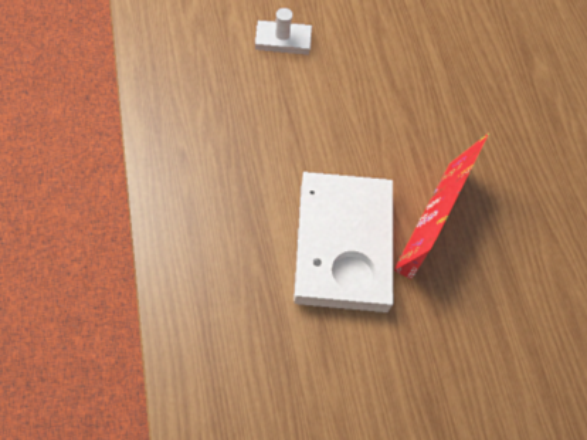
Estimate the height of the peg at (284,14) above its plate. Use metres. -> Roughly 0.030 meters
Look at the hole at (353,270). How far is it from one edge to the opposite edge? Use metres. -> Roughly 0.042 meters
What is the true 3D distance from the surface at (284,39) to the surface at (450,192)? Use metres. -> Roughly 0.268 meters
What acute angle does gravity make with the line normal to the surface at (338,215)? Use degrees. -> Roughly 0°
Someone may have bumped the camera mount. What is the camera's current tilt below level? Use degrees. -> Roughly 61°
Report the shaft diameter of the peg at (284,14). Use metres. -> Roughly 0.017 meters
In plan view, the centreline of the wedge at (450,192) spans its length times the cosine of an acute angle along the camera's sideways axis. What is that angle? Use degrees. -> Roughly 62°
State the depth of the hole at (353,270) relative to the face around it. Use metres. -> Roughly 0.014 meters
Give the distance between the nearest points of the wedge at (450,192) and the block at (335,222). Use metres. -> Roughly 0.006 meters
